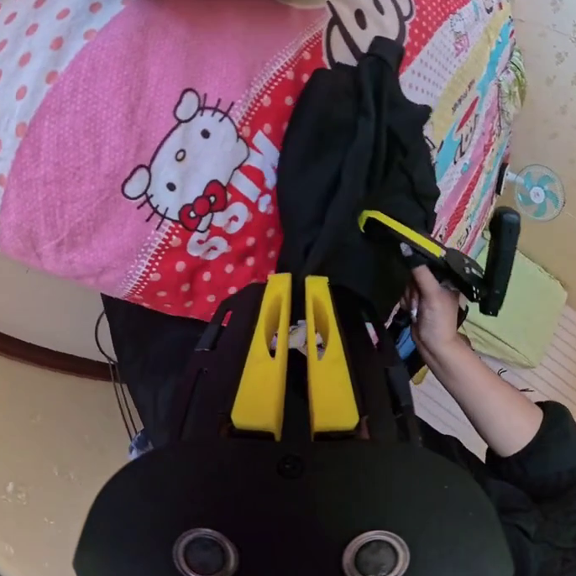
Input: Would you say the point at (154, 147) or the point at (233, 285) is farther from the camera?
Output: The point at (233, 285)
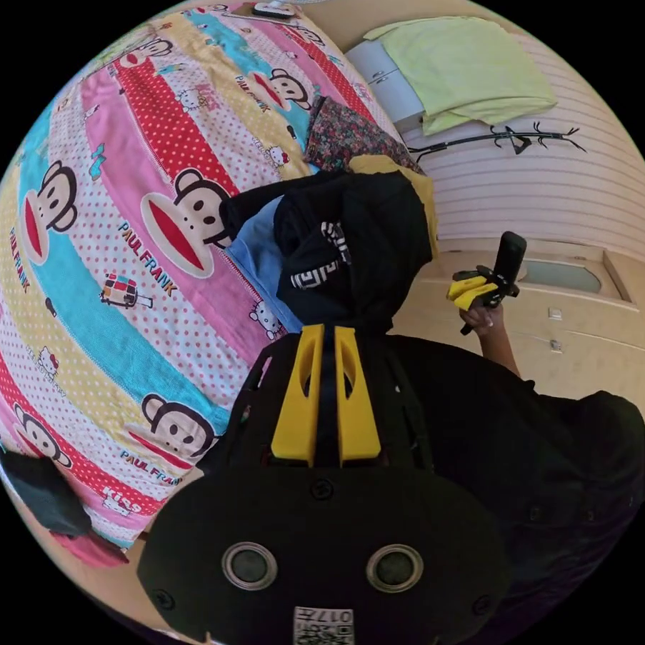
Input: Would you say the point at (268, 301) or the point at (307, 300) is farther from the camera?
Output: The point at (268, 301)
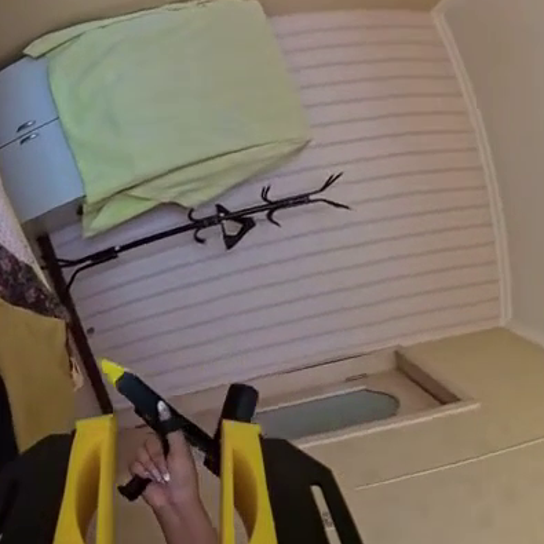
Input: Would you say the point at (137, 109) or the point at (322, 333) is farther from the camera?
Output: The point at (322, 333)
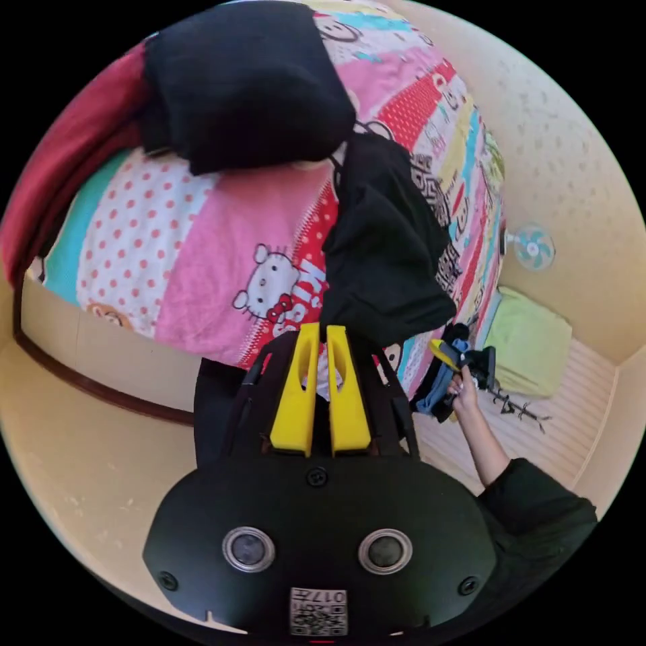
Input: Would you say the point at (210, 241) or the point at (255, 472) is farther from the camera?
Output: The point at (210, 241)
